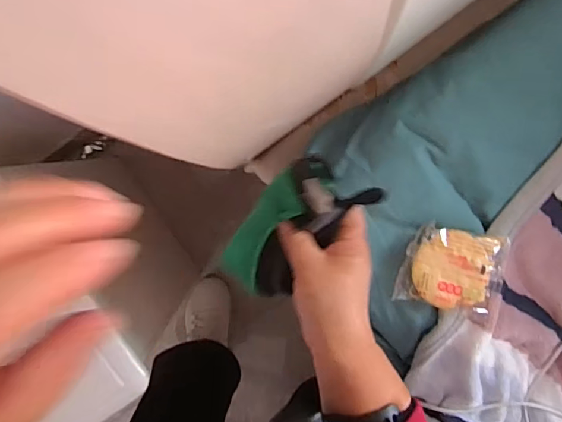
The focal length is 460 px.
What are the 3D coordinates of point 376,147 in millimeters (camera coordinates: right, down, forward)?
(96, -64, 436)

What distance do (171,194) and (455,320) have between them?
73.5 cm

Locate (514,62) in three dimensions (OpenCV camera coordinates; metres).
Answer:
(0.230, -0.146, 0.415)

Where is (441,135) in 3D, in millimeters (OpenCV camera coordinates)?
(158, -74, 426)

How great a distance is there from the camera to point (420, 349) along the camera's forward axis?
1.514 feet

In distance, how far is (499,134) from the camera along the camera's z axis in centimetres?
42.4

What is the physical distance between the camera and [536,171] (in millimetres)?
432

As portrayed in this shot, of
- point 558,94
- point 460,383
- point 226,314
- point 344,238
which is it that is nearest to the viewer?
point 344,238

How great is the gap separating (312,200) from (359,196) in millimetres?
36

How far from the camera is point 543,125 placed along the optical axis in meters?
0.423

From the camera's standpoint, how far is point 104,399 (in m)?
0.565

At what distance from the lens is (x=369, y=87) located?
518mm

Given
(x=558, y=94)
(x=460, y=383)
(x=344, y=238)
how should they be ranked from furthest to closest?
(x=460, y=383)
(x=558, y=94)
(x=344, y=238)

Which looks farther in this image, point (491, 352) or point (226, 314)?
point (226, 314)

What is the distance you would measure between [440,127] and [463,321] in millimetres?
189

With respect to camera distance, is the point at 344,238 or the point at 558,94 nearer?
the point at 344,238

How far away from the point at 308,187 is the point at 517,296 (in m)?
0.259

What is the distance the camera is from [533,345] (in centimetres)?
46.1

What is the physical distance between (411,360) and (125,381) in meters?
0.329

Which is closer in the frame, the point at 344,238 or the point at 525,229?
the point at 344,238

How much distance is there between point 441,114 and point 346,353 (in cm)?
24.4

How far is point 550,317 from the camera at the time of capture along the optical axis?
462mm

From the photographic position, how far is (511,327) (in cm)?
45.1
